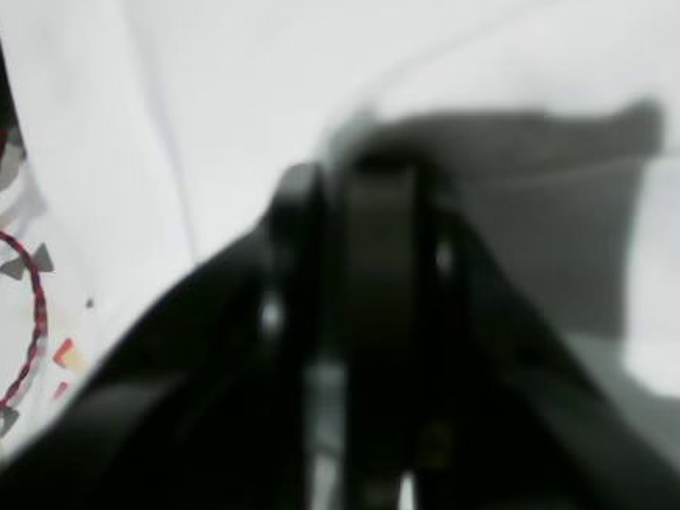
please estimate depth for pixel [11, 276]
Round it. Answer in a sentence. The camera is 22 cm from pixel [11, 276].
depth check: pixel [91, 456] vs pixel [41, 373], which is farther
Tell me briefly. pixel [41, 373]
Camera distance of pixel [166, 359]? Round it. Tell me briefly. Close to 8 cm.
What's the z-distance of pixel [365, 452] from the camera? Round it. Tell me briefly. 9 cm from the camera.
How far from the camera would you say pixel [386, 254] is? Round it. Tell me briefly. Depth: 10 cm.
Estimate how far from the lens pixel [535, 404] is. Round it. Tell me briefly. Around 8 cm.
